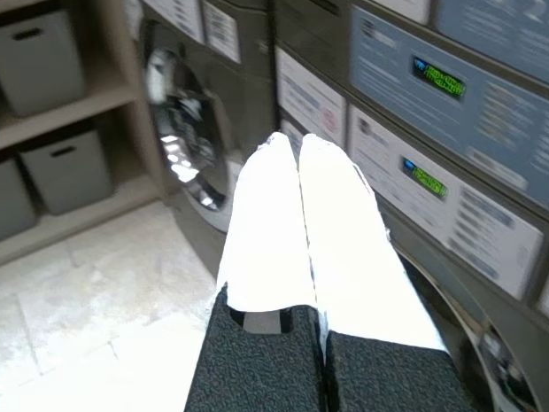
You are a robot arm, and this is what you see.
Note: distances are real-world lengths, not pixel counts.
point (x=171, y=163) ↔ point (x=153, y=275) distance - 0.43 metres.
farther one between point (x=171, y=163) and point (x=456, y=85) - Point (x=171, y=163).
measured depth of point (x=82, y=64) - 1.72 metres.
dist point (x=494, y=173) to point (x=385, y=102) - 0.15 metres.
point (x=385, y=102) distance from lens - 0.66 metres.
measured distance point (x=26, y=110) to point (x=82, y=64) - 0.23 metres.
